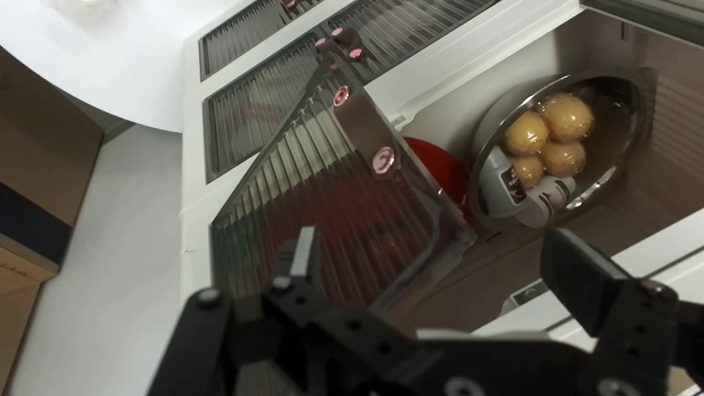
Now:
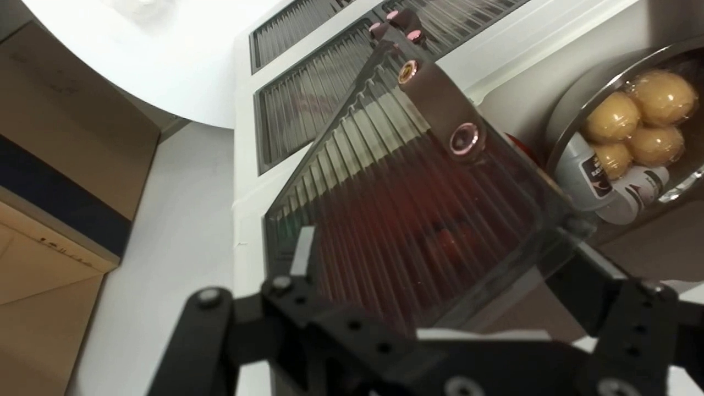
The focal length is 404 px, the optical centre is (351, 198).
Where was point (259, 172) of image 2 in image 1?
[207, 181]
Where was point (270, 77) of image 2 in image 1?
[219, 85]
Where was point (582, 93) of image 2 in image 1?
[500, 113]
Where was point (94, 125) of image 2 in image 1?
[30, 125]
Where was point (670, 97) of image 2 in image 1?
[572, 117]
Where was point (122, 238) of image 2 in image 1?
[61, 245]
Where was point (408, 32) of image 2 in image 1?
[351, 49]
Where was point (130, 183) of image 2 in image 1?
[69, 187]
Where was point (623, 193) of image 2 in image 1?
[537, 200]
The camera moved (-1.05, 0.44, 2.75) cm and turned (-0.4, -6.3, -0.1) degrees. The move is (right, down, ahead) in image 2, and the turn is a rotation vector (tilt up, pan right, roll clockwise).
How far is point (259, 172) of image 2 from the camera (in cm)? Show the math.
Same point in image 1: (207, 181)
Lens distortion: small
With the camera's turn undone = (207, 181) rotated by (0.4, 6.3, 0.1) degrees = (255, 179)
Shift in y = 179 - 172 = 7 px, too small to triangulate
Depth ≈ 42.2 cm
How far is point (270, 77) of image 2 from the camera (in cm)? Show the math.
Same point in image 1: (219, 85)
Lens distortion: small
With the camera's turn undone = (219, 85) rotated by (0.4, 6.3, 0.1) degrees = (267, 85)
Shift in y = 85 - 77 = 8 px, too small to triangulate
Depth ≈ 58.4 cm
